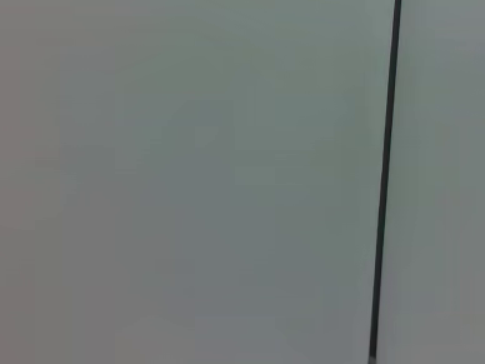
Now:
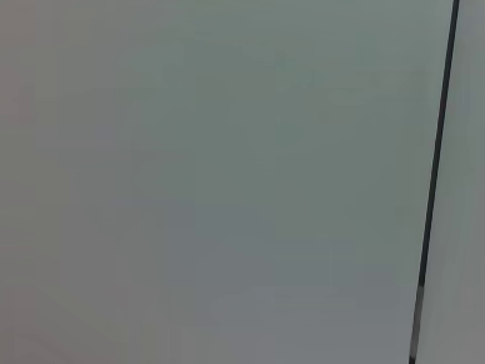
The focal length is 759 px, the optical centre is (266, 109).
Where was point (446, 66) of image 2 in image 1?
[392, 93]
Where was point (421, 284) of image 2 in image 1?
[376, 361]
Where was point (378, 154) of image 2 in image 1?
[315, 202]
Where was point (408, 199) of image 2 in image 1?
[354, 256]
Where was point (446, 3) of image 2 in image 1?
[387, 18]
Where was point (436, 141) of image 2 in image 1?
[385, 184]
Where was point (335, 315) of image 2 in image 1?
out of view
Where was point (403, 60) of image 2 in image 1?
[340, 88]
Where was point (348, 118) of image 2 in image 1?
[277, 160]
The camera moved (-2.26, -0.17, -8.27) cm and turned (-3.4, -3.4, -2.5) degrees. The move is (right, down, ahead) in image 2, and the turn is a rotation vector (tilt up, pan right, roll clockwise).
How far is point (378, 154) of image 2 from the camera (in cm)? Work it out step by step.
Same point in image 1: (315, 202)
Lens distortion: small
Without the rotation = (315, 202) rotated by (3.4, 3.4, 2.5) degrees = (357, 160)
Disparity in x = 357 - 378 = -21 px
Pixels from centre = 357 - 266 = 91 px
Depth = (focal length · move right - pixels from centre · move ahead) / disparity = (759 · (-2.26) - 91 · (-8.27)) / (-21) = (-1715.34 - (-752.57)) / (-21) = -962.77 / (-21) = 45.8 cm
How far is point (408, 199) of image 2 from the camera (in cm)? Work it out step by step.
Same point in image 1: (354, 256)
Lens distortion: small
Without the rotation = (354, 256) rotated by (3.4, 3.4, 2.5) degrees = (393, 215)
Disparity in y = 215 - 199 = 16 px
Pixels from centre = 215 - 109 = 106 px
Depth = (focal length · move down - pixels from centre · move ahead) / disparity = (759 · (-0.17) - 106 · (-8.27)) / 16 = (-129.03 - (-876.62)) / 16 = 747.59 / 16 = 46.7 cm
